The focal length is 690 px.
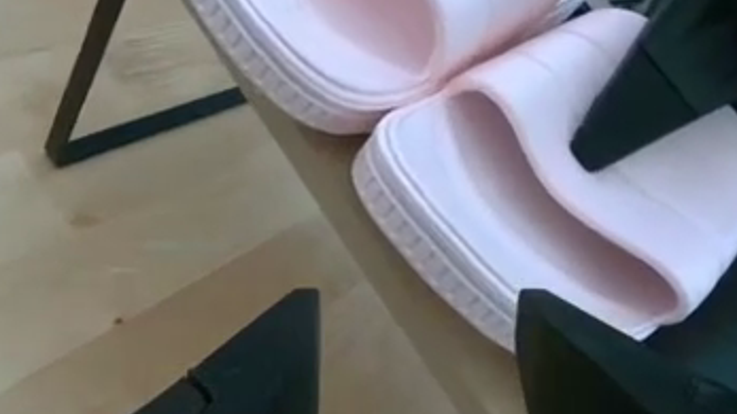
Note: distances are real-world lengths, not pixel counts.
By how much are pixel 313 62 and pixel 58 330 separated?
16.7cm

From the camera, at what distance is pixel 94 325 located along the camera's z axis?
29.7 cm

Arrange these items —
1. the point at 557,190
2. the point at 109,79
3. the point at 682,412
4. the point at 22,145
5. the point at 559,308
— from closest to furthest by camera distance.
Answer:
the point at 682,412
the point at 559,308
the point at 557,190
the point at 22,145
the point at 109,79

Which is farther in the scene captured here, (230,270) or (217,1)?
(230,270)

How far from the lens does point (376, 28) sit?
8.82 inches

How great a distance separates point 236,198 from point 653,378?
1.042 feet

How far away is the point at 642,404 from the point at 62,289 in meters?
0.28

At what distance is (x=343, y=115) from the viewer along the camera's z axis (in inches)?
8.40

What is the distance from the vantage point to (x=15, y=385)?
0.27 m

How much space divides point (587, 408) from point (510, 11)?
181 millimetres

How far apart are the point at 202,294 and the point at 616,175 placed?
207 millimetres

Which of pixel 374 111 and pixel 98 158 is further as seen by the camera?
pixel 98 158

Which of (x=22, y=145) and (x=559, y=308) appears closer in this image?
(x=559, y=308)

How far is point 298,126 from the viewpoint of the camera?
0.751ft

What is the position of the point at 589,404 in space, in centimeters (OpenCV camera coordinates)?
(2.6, 2.3, 8.0)

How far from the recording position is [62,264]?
0.989 feet

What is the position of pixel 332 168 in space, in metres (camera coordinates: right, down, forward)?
(-0.012, -0.013, 0.230)

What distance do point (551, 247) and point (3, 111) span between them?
256 mm

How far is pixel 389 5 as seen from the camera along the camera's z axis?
221mm

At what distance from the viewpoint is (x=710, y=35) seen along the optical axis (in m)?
0.21

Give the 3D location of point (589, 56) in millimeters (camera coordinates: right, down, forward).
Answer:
(72, -49, 225)

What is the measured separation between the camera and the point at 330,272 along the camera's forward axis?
1.271 ft

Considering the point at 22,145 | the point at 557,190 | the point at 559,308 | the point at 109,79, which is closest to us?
the point at 559,308
